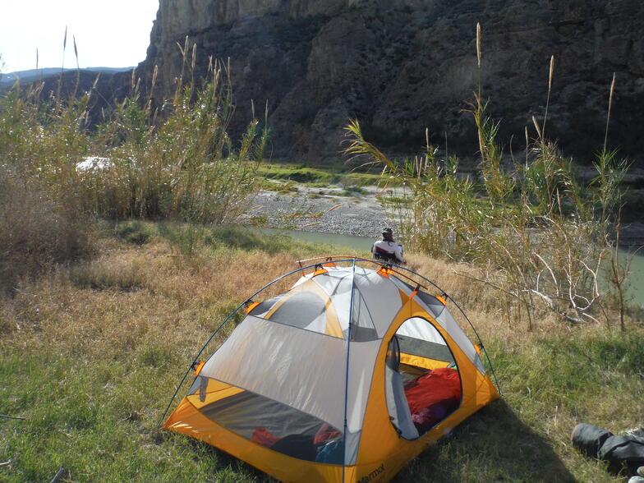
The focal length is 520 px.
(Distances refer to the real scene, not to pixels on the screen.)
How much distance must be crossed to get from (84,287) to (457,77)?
105ft

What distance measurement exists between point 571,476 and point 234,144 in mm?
37283

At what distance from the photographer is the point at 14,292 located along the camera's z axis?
5.48 metres

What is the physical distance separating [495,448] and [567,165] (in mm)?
3958

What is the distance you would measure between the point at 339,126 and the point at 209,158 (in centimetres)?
2644

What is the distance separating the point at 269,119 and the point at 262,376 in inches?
1471

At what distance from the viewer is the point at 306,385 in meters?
3.39

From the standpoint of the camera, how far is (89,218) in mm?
8031

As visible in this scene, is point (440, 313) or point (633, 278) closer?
point (440, 313)

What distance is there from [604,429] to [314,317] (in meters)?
2.19

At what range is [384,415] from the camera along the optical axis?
3324 mm

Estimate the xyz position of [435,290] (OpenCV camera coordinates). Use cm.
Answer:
(142, 61, 655)

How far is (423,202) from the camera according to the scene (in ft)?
31.1

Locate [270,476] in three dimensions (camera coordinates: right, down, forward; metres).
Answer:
(-0.31, 1.42, 3.17)

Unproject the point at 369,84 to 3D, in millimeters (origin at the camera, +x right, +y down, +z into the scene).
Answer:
(3440, -11457, 38125)

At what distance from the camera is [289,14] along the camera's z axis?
149ft

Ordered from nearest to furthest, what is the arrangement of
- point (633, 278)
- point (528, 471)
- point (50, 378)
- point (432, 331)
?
point (528, 471) < point (50, 378) < point (432, 331) < point (633, 278)

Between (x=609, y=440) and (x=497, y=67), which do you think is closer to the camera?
(x=609, y=440)

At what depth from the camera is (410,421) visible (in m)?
3.52

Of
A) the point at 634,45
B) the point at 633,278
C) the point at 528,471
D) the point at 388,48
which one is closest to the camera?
the point at 528,471

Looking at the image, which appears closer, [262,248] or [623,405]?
[623,405]

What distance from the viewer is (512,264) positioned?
20.8 feet

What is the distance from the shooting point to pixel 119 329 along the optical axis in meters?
4.86
